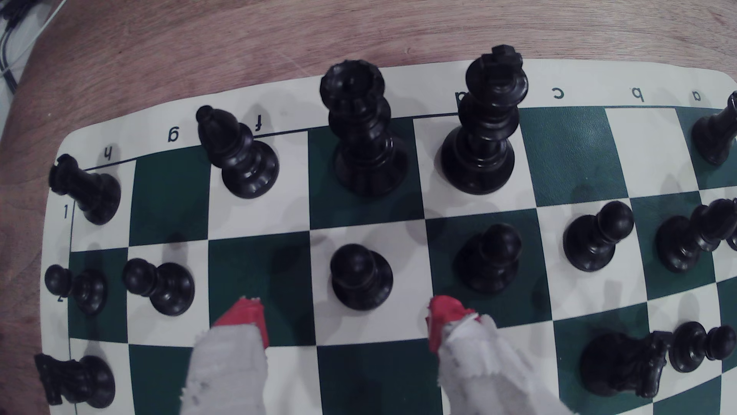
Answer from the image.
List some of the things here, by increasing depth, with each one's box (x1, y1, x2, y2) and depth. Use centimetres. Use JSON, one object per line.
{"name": "black chess pawn", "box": [579, 331, 673, 398], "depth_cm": 11.6}
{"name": "black chess pawn", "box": [330, 244, 393, 311], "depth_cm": 12.0}
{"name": "black chess pawn", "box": [669, 321, 737, 373], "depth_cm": 12.0}
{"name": "black chess pawn", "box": [454, 224, 522, 294], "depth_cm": 12.1}
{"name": "green white chessboard", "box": [40, 60, 737, 415], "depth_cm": 12.2}
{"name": "black chess pawn", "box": [34, 354, 115, 408], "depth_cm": 12.7}
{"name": "black chess pawn", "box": [656, 199, 737, 272], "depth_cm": 13.1}
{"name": "black chess pawn", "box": [563, 201, 634, 272], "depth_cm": 13.3}
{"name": "black chess pawn", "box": [122, 258, 195, 316], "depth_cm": 13.8}
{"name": "black chess pawn", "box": [691, 91, 737, 166], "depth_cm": 13.9}
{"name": "black chess pawn", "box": [441, 45, 528, 194], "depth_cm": 13.9}
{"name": "black chess pawn", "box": [320, 60, 408, 197], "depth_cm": 14.1}
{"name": "black chess pawn", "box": [45, 264, 107, 316], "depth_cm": 14.2}
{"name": "black chess pawn", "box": [195, 105, 279, 199], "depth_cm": 14.8}
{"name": "black chess pawn", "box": [49, 154, 121, 225], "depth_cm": 14.9}

